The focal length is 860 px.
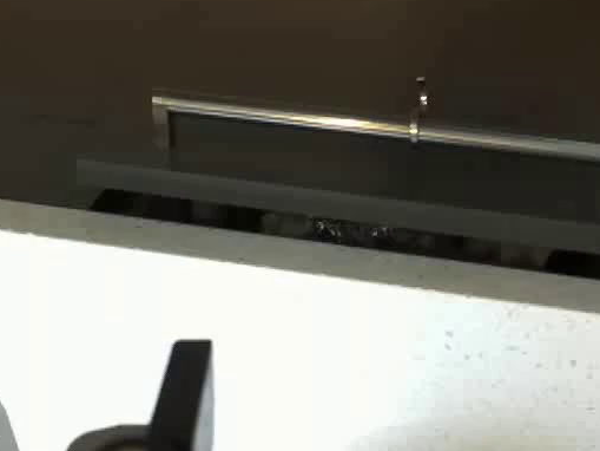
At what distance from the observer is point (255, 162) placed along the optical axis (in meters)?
0.538

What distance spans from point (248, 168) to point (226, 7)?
30.2 cm

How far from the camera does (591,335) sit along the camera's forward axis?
49.9 cm

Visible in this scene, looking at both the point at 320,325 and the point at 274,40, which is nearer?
the point at 320,325

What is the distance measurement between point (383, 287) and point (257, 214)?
0.094 metres

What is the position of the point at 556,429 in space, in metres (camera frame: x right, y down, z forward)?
(0.162, 0.128, 0.542)

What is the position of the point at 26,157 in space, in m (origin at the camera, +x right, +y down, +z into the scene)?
(-0.201, -0.049, 0.634)

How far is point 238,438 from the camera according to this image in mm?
598

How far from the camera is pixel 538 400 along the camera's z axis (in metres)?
0.533

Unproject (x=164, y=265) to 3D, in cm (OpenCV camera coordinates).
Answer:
(-8.3, 2.4, 52.3)

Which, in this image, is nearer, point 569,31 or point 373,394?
point 373,394

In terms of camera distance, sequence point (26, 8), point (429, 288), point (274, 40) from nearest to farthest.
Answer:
1. point (429, 288)
2. point (274, 40)
3. point (26, 8)

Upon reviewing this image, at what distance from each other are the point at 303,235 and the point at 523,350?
0.150m

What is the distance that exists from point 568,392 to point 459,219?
128 mm

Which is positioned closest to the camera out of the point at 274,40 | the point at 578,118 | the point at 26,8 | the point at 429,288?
the point at 429,288

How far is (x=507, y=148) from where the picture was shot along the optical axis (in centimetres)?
54.7

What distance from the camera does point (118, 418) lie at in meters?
0.609

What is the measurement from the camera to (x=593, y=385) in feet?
1.700

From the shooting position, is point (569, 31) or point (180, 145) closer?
point (180, 145)

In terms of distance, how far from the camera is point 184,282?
0.528 metres

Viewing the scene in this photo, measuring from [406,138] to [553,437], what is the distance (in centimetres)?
21.1

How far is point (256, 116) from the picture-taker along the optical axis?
1.852 ft

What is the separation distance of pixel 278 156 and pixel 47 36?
0.410 m
